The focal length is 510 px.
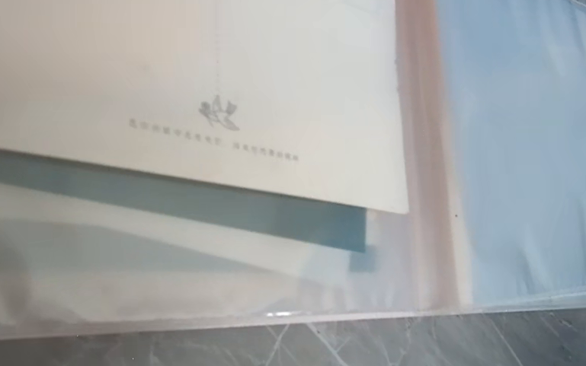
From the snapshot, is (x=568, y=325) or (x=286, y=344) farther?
(x=568, y=325)

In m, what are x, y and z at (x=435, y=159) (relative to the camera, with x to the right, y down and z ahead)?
(0.051, -0.007, 0.182)

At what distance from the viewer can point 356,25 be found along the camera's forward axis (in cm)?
16.9

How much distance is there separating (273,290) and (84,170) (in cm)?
5.3

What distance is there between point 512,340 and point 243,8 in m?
0.170

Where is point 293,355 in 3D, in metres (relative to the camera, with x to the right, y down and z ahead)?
(0.000, 0.050, 0.153)

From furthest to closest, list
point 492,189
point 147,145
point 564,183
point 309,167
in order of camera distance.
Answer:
point 564,183, point 492,189, point 309,167, point 147,145

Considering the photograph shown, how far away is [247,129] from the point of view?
13.6 cm

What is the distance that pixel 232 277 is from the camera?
132 mm

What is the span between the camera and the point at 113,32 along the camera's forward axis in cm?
12.2

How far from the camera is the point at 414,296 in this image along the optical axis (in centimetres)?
16.3

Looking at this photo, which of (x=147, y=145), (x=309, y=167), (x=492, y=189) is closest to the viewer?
(x=147, y=145)

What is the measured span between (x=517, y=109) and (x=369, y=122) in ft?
0.296

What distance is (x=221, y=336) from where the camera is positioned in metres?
0.142

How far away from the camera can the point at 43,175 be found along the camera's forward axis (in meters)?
0.115

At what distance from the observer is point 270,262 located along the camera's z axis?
0.137 m

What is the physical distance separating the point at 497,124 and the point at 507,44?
3.8cm

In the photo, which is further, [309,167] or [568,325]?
[568,325]

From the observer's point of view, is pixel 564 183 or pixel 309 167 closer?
pixel 309 167

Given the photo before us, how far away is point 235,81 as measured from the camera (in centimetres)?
13.8

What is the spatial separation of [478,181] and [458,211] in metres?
0.018

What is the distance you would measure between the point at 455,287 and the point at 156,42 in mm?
117

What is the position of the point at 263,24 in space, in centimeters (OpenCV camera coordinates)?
(-0.8, -4.0, 14.7)
